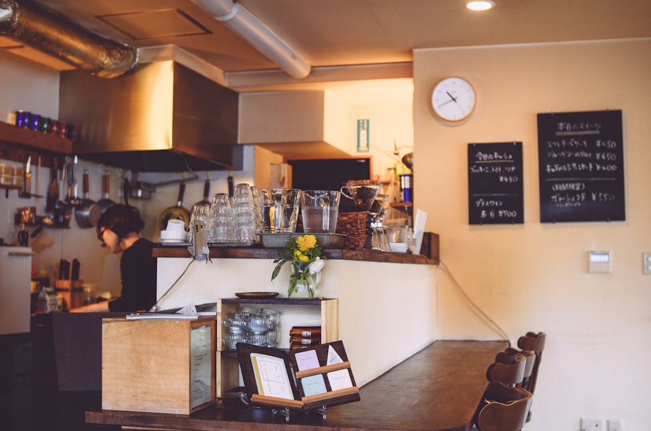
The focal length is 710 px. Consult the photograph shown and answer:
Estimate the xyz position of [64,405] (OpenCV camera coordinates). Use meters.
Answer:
(-1.03, 0.75, 2.79)

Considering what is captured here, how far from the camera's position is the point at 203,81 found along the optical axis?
15.8ft

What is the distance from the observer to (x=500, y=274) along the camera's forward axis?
428cm

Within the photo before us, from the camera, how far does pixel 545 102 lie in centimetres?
428

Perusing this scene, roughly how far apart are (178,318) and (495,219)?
2706 mm

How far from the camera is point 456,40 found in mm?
4273

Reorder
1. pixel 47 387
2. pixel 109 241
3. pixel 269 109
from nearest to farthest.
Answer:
pixel 47 387 < pixel 109 241 < pixel 269 109

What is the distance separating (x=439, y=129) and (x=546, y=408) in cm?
180

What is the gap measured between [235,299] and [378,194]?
90 cm

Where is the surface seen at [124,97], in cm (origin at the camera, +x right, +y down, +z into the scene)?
(-132, -77, 463)

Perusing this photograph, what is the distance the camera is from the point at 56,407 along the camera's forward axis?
2977mm

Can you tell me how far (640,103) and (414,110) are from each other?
1337 millimetres

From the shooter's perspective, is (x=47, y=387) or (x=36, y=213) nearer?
(x=47, y=387)

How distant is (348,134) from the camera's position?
5918mm

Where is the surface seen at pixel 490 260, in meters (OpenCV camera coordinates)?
(1.01, 0.27, 4.30)

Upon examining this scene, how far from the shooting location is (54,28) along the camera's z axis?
3855 mm

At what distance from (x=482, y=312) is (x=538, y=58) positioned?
62.5 inches

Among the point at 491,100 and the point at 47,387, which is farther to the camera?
the point at 491,100

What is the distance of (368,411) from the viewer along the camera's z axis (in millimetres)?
1938

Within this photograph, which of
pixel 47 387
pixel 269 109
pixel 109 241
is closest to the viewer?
pixel 47 387

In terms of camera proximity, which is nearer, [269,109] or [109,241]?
[109,241]

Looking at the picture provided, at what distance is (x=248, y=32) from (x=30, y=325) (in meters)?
2.11

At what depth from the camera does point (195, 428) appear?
189 centimetres
